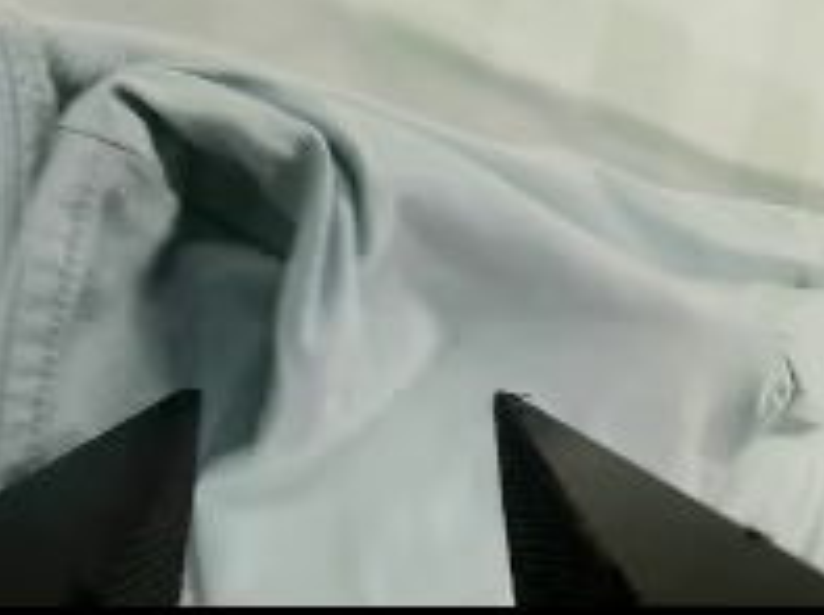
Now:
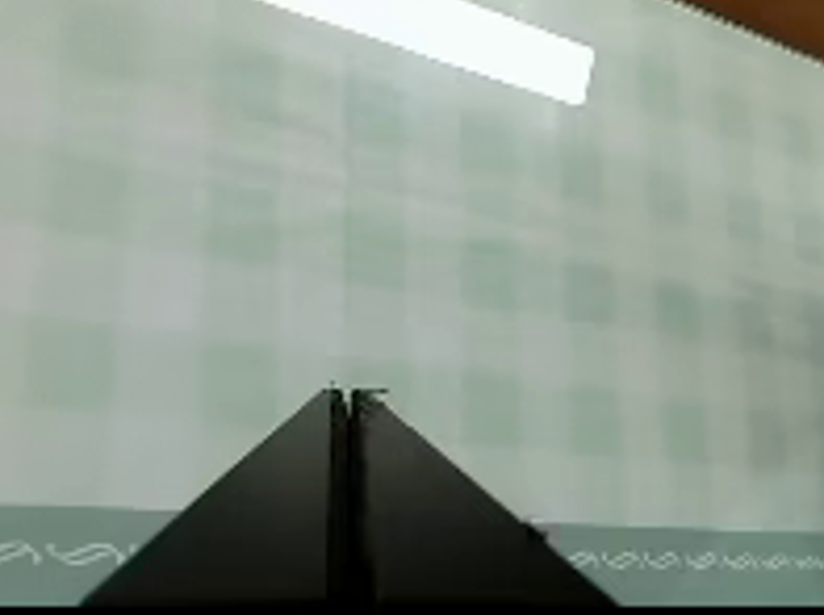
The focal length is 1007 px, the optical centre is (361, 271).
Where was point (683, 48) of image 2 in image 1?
out of view
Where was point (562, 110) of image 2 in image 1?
out of view
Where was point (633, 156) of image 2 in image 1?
out of view
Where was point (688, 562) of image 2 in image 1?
out of view
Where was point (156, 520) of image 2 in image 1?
out of view
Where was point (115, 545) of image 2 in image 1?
out of view
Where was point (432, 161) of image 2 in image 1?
[696, 167]
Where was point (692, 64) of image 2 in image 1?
out of view
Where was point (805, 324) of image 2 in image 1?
out of view
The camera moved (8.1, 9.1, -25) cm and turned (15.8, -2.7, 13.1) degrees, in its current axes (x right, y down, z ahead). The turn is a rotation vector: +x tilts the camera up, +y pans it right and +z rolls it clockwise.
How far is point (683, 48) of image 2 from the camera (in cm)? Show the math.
Match in image 1: out of view, so can't triangulate
Estimated depth ~ 71.7 cm
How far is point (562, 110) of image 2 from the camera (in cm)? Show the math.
Match in image 1: out of view, so can't triangulate
Estimated depth ~ 63.4 cm
